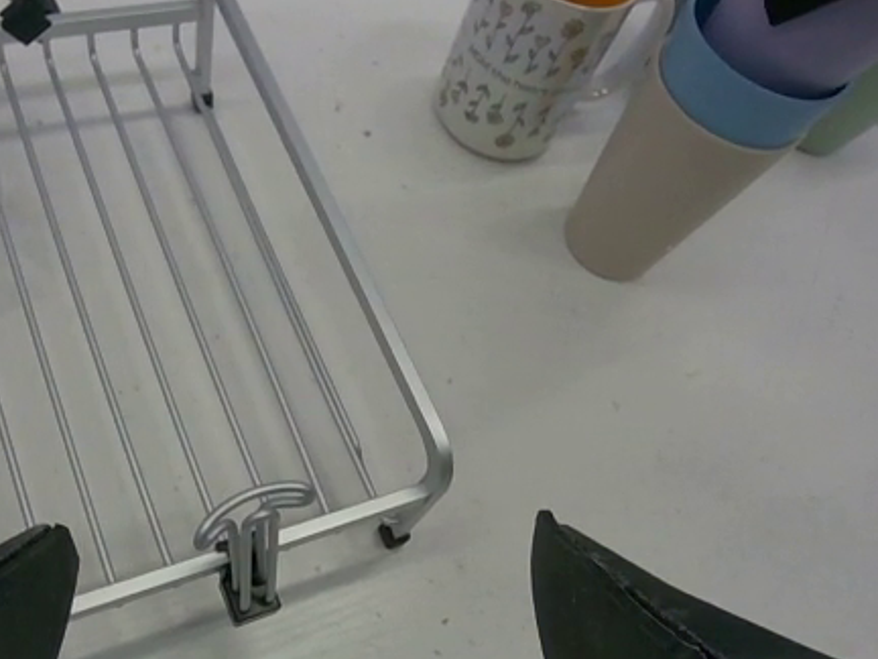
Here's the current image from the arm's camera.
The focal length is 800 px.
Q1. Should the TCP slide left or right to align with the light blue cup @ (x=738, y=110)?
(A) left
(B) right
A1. (B)

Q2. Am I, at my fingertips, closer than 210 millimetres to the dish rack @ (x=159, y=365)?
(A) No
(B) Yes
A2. (A)

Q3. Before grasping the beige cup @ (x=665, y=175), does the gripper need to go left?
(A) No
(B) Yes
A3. (A)

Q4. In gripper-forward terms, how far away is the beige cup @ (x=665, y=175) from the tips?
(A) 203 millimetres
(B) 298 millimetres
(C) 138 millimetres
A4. (B)

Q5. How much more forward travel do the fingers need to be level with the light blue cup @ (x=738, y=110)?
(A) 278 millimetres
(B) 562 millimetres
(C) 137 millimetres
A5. (A)

